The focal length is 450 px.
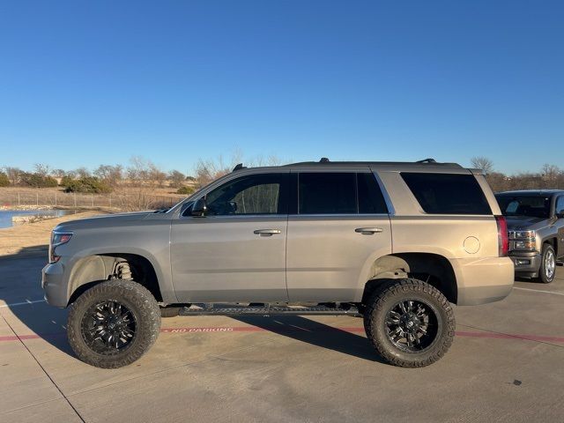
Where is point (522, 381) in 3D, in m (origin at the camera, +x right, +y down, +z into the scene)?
(2.24, 1.58, 4.19)

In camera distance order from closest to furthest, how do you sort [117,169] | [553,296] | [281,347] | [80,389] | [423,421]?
1. [423,421]
2. [80,389]
3. [281,347]
4. [553,296]
5. [117,169]

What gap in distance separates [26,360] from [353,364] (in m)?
3.49

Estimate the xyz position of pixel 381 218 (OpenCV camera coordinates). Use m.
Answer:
(1.02, 0.08, 4.63)

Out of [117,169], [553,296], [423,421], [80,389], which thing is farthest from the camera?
[117,169]

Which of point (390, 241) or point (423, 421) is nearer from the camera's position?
point (423, 421)

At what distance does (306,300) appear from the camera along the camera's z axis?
470 cm

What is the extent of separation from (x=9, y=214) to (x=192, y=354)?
35.3 meters

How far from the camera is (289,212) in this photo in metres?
4.71

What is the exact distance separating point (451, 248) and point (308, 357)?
74.4 inches

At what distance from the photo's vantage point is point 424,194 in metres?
4.84

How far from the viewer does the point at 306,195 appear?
481cm

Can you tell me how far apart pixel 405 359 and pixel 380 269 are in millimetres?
952

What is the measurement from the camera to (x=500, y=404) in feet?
12.3

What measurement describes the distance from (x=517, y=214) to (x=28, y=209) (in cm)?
4189

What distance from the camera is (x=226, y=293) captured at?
4.63m

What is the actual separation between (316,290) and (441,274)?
4.62 feet

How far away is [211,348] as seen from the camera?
5.20 m

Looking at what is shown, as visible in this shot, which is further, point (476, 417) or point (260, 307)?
point (260, 307)

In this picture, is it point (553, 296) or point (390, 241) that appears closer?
point (390, 241)

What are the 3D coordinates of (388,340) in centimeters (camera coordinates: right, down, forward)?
(108, 131, 457)

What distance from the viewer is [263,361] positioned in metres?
4.73

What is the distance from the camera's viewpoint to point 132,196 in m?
24.6
